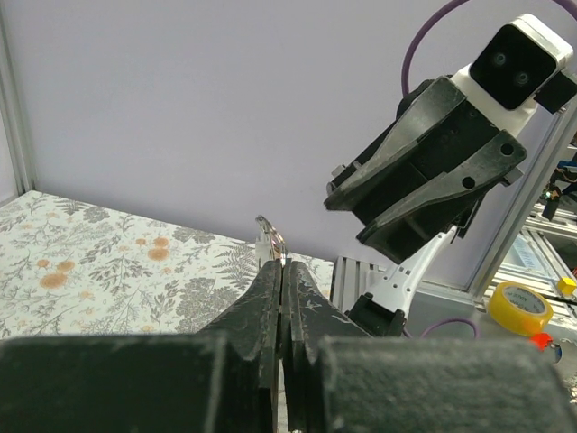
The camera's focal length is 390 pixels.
The distance separating the surface at [219, 175] and the surface at [361, 77] is roughly 33.6 centimeters.
Of the surface at [373, 225] and the surface at [122, 39], the camera is farther from the surface at [122, 39].
With the surface at [361, 77] set to zero depth, the surface at [219, 175] sits at 13.6 centimeters.
The surface at [13, 49] lies at roughly 74.8 centimeters from the camera.
Of the surface at [49, 210] and the surface at [357, 113], the one sitting further away is the surface at [49, 210].
